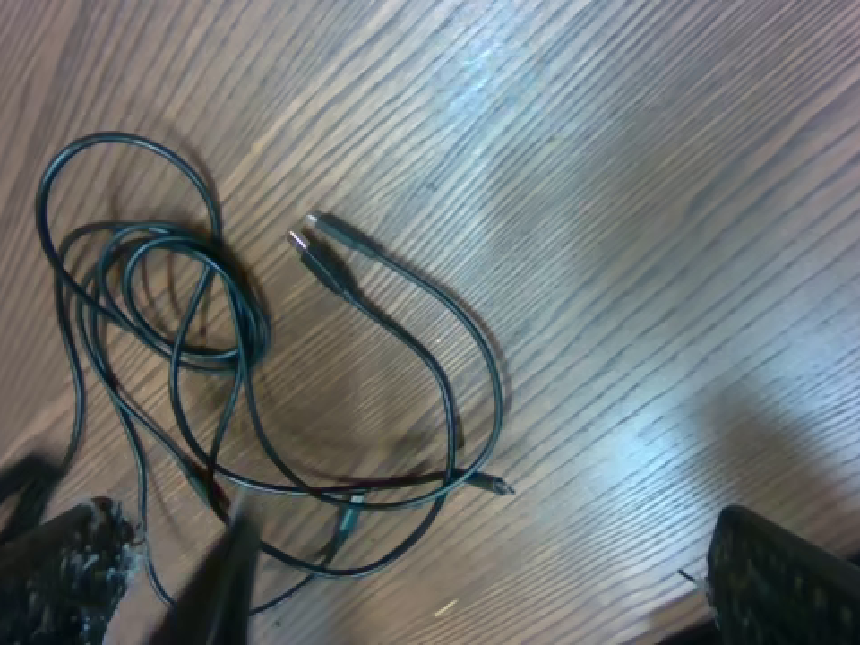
sideways alignment to the small plug located at (318, 258) ... 6 centimeters to the left
forward end effector travel left to the small plug located at (318, 258) ... 22 centimeters
